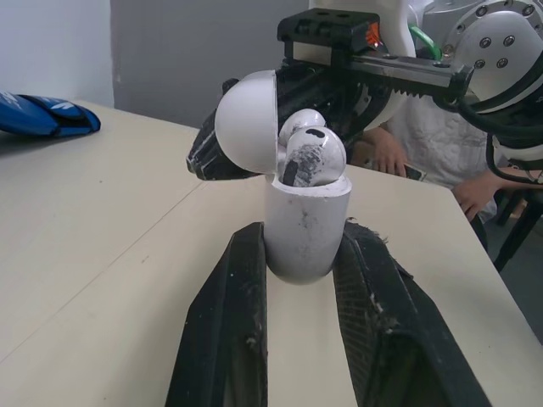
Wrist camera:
The depth of point (277, 243) is 8 cm.
The distance from the camera to point (91, 302) is 23 cm.
Comparing point (349, 96) and point (253, 257), the more distant object is point (349, 96).
Between point (307, 70) and point (146, 227), the one closer to the camera is point (307, 70).
